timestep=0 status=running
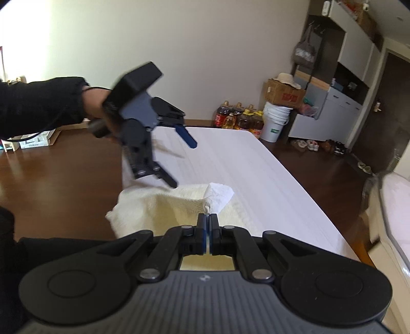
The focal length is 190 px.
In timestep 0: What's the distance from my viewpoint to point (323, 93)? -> ~1.85m
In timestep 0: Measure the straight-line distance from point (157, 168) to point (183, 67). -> ~1.61m
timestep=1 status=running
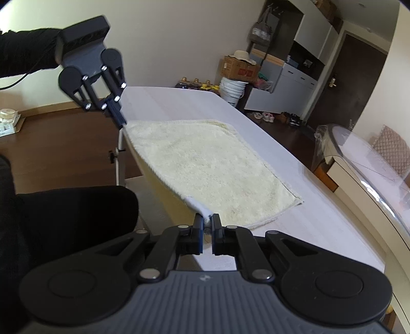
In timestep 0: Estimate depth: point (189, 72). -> ~1.59m
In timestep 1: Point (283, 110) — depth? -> ~2.74m
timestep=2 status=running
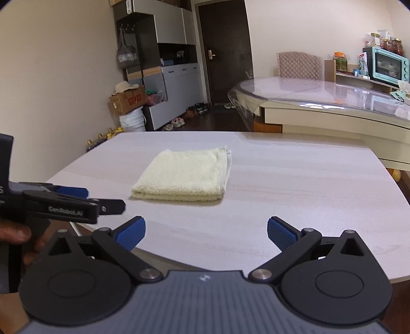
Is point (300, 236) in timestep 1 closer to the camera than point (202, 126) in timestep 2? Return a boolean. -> true
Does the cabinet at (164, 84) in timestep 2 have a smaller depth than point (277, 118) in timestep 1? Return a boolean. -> true
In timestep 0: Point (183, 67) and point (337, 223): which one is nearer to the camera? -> point (337, 223)
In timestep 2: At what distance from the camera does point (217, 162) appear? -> ~0.33m
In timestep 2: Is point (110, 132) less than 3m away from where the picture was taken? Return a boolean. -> true
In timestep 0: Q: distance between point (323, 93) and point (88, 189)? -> ~2.57m
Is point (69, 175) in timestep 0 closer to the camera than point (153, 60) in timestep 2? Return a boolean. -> true
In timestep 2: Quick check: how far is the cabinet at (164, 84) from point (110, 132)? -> ~0.97m
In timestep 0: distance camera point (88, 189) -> ~1.08m
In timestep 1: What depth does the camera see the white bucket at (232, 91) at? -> ~2.02m
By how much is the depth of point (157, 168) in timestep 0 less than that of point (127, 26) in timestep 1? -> 0.94m
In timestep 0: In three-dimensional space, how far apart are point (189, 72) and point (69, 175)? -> ~1.34m
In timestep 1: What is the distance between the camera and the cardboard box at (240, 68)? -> ~1.85m
